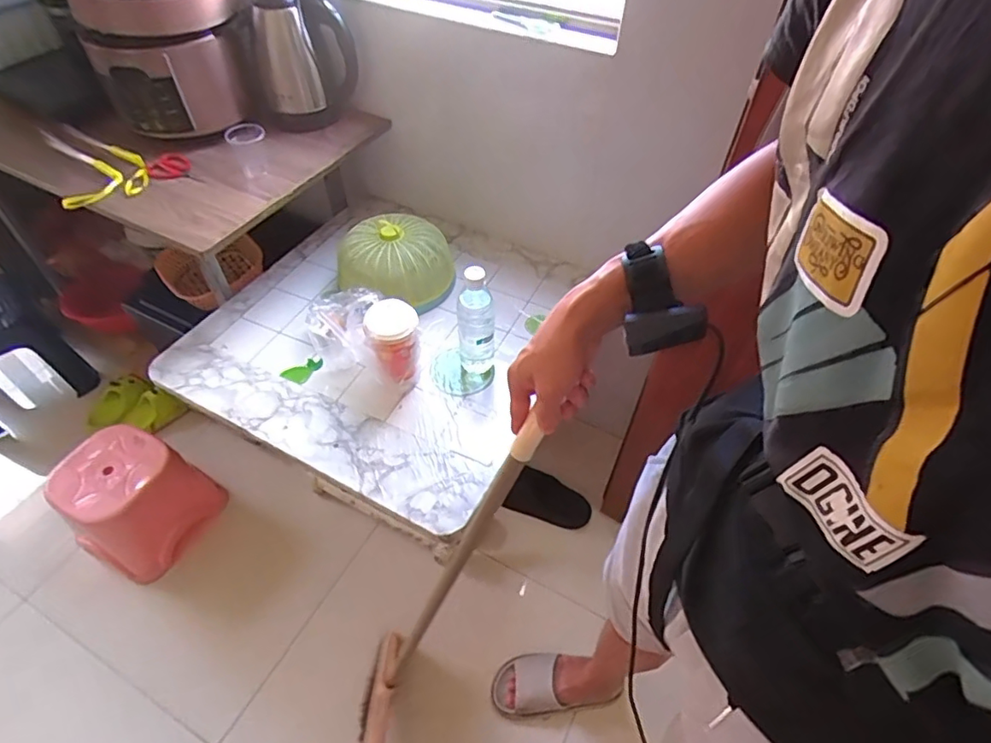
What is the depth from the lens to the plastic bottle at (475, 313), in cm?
95.0
